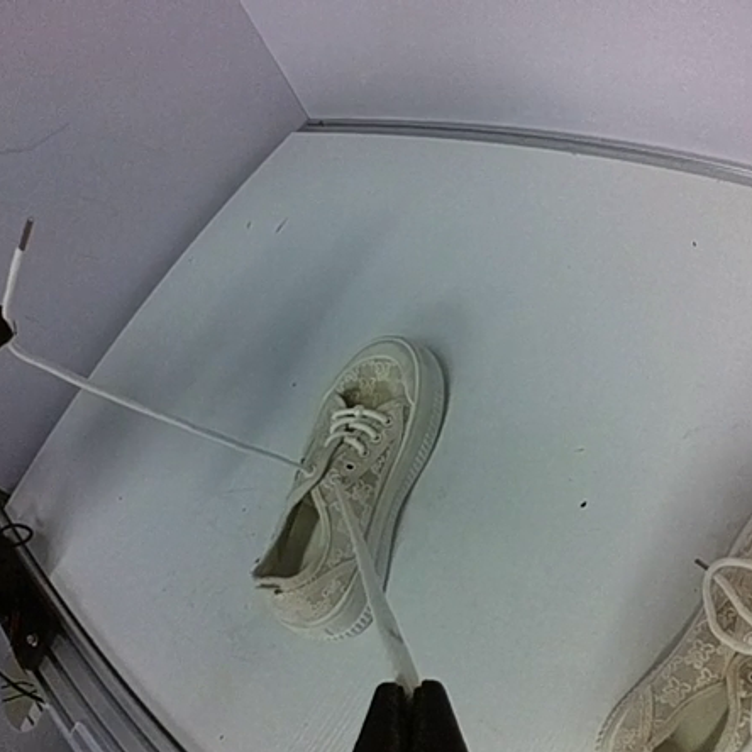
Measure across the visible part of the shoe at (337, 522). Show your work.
True size: about 24.0 cm
Endpoints: (298, 632), (404, 341)
Size in the image = sqrt((404 - 298)^2 + (632 - 341)^2) = 310 px
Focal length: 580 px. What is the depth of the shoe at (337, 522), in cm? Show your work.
Depth = focal length * true size / size in the image = 580 * 24.0 / 310 = 44.9 cm
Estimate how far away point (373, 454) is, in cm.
42.3
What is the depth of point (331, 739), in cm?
37.6
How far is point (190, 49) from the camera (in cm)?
69.6
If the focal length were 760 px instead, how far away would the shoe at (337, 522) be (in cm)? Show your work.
Depth = focal length * true size / size in the image = 760 * 24.0 / 310 = 58.8 cm
